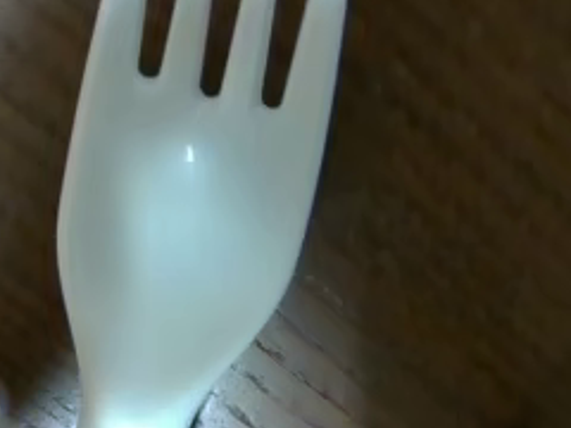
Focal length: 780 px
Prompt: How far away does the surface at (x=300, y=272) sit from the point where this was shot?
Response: 8.8 centimeters

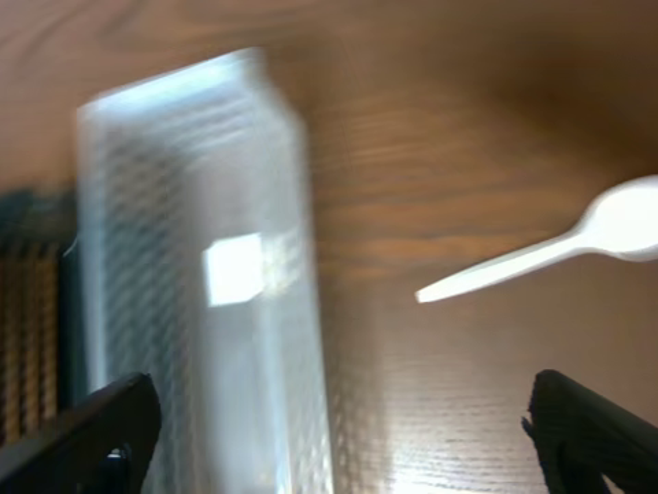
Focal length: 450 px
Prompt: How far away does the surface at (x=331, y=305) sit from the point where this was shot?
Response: 31.2 centimeters

